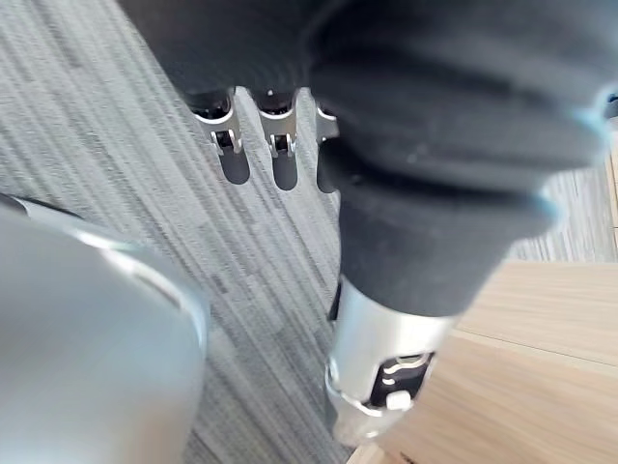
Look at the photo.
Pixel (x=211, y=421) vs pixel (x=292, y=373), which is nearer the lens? pixel (x=211, y=421)
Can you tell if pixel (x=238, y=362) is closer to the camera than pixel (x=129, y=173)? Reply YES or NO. NO
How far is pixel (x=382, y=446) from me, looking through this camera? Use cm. 76.0 centimeters
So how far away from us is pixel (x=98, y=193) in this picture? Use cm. 47.7 centimeters
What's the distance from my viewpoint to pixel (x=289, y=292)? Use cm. 68.3 centimeters
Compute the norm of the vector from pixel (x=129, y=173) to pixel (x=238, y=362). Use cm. 41.5 centimeters
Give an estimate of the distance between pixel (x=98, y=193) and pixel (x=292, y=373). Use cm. 52.9 centimeters
